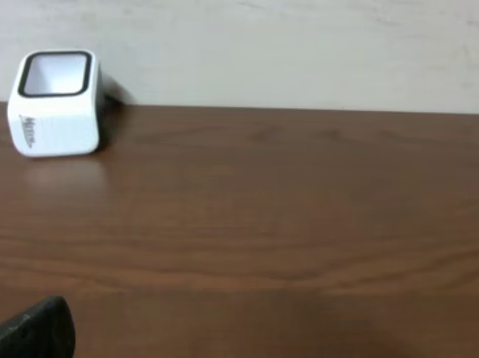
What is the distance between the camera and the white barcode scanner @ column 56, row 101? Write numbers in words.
Eighteen inches
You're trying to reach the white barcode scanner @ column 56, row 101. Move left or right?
Left
